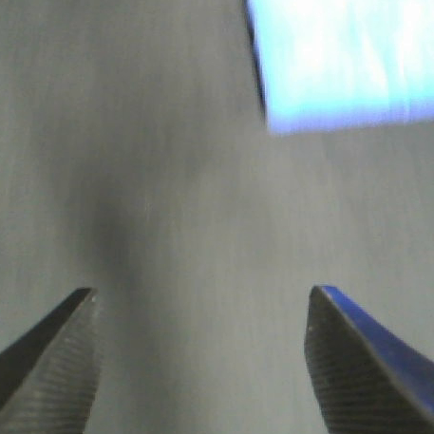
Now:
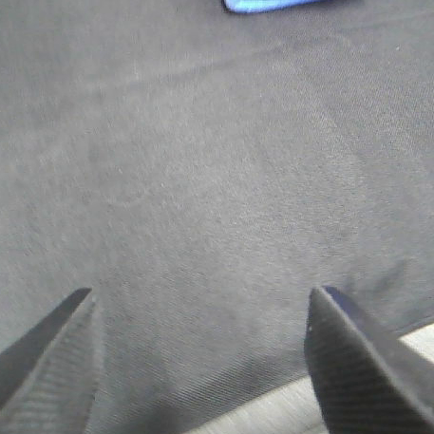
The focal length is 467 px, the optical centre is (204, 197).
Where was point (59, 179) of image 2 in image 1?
hidden
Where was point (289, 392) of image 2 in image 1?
out of view
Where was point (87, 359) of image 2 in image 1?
on the gripper
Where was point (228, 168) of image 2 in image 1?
[244, 317]
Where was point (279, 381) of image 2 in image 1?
out of view
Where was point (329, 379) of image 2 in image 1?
on the gripper
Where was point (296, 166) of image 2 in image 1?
hidden
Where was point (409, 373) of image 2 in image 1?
on the gripper
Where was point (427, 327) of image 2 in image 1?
out of view
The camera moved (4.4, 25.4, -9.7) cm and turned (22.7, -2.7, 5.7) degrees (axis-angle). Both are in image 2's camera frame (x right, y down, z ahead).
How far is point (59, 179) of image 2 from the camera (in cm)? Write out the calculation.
Same point in image 1: hidden, so can't triangulate
Estimated depth ≈ 38.3 cm
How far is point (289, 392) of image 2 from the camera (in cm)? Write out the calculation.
Same point in image 1: out of view, so can't triangulate
Estimated depth ≈ 33.3 cm
